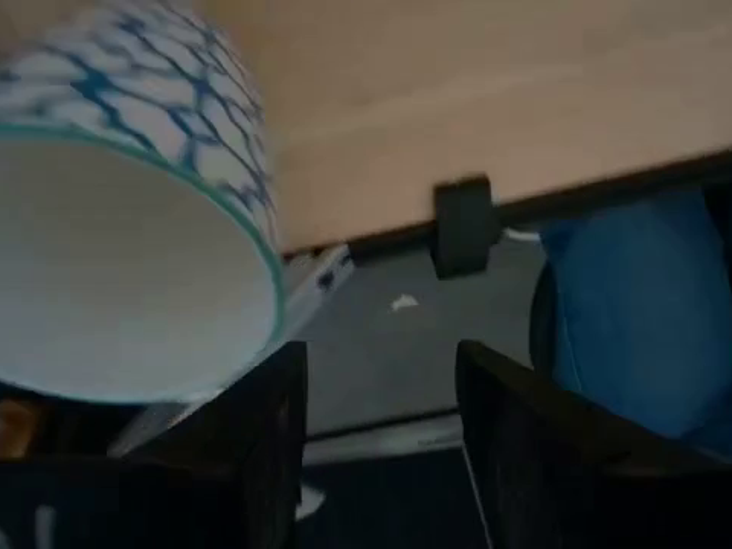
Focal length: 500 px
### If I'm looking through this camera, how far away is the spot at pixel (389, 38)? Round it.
Estimated at 7 inches.

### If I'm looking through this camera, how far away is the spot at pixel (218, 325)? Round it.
Estimated at 5 inches.

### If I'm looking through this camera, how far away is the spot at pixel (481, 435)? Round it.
Estimated at 4 inches.

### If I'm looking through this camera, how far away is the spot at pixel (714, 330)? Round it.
Estimated at 20 inches.

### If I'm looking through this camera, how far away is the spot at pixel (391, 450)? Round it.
Estimated at 65 inches.

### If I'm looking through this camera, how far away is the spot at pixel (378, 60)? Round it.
Estimated at 7 inches.

